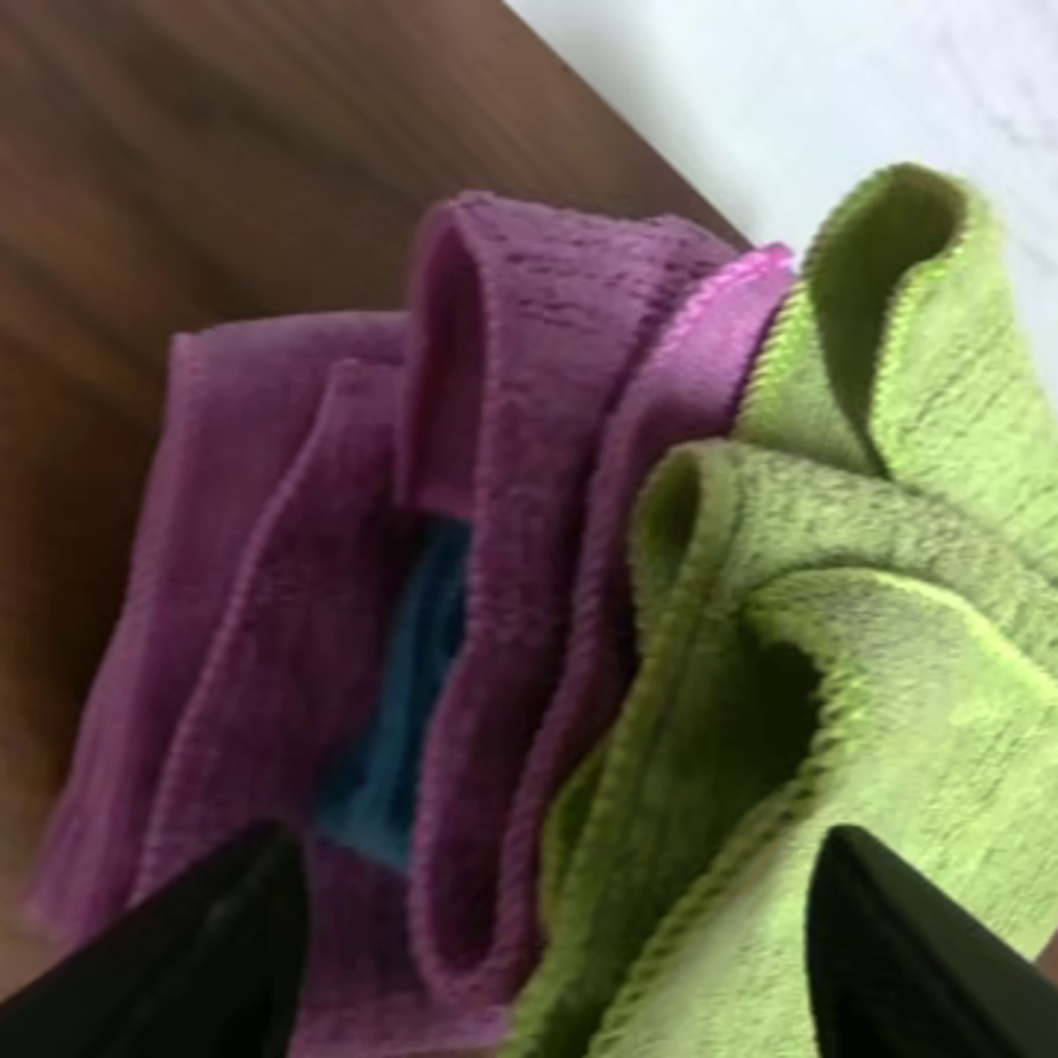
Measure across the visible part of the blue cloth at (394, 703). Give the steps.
True size ≈ 5.6 cm
Opposite edges: (358, 853), (439, 519)
Apparent size = √((439 − 358)² + (853 − 519)²) = 344 px
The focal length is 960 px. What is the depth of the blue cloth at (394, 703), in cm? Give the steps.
Distance from the camera = focal length × true size ÷ apparent size = 960 × 5.6 ÷ 344 = 15.6 cm
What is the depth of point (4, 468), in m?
0.180
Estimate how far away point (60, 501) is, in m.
0.185
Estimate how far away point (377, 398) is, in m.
0.163
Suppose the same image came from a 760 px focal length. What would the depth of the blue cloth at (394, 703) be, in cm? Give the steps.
Distance from the camera = focal length × true size ÷ apparent size = 760 × 5.6 ÷ 344 = 12.4 cm
